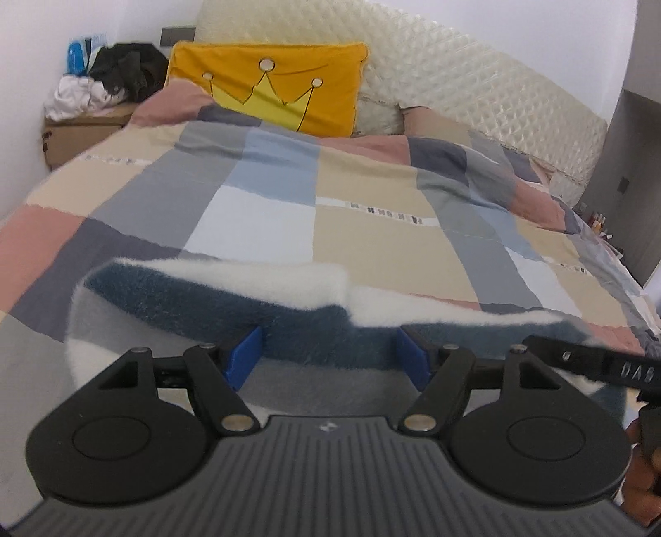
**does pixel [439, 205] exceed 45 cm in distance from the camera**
yes

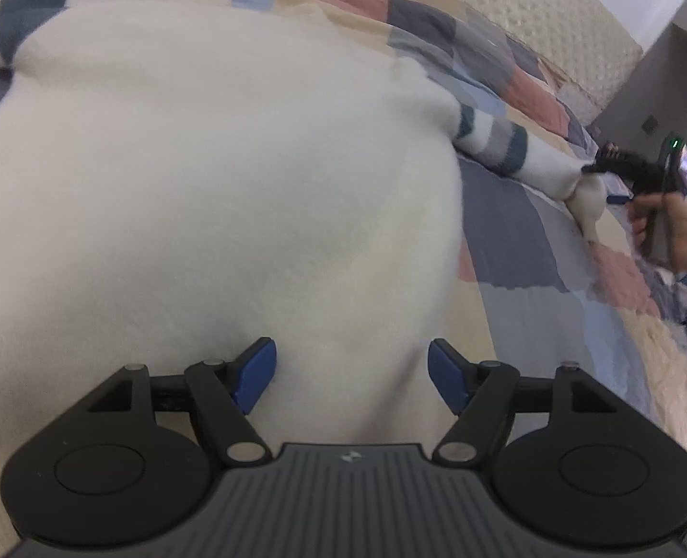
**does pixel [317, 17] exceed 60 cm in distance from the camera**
no

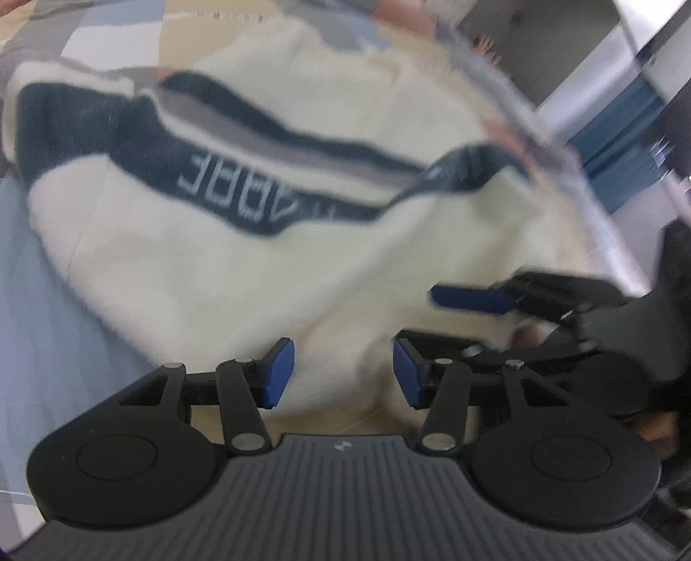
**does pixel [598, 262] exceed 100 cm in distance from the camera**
no

